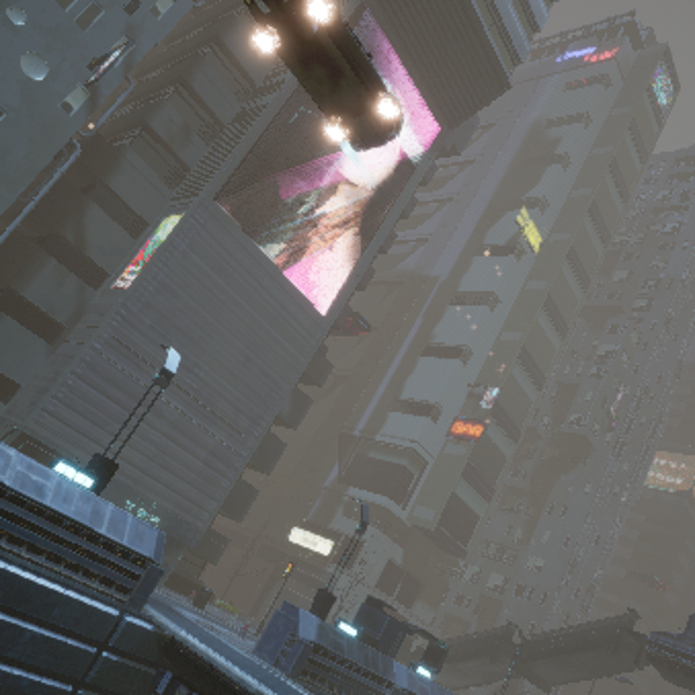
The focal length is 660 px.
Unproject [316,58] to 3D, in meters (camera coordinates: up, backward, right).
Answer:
(6.40, -15.49, -0.59)

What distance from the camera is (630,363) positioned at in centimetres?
6958

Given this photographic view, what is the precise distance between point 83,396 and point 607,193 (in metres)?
57.0

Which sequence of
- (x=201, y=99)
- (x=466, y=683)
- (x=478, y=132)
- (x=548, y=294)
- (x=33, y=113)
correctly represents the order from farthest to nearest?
(x=478, y=132)
(x=548, y=294)
(x=466, y=683)
(x=201, y=99)
(x=33, y=113)

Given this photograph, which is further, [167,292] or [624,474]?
[624,474]

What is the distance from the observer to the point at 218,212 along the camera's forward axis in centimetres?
3047

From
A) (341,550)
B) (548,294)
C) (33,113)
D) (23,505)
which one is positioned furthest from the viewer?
(548,294)

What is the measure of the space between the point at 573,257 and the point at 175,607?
5070 cm

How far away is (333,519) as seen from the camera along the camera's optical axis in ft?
174

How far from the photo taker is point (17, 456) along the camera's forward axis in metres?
15.7

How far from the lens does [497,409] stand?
55.2 meters

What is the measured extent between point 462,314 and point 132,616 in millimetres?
46518

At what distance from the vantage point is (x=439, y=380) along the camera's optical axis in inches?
2195

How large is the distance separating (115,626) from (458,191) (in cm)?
6388

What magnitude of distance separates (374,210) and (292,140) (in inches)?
749

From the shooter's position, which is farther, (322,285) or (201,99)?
(322,285)

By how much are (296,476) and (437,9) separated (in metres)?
38.5

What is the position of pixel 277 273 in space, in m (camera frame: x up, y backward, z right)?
(3.44, -32.71, -3.20)

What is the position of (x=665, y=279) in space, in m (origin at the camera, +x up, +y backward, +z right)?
(7.73, -74.14, 37.16)

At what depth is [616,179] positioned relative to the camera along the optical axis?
219ft

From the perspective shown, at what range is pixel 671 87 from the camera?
73.9 m

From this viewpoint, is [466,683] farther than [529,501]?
No

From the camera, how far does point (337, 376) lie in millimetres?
65660
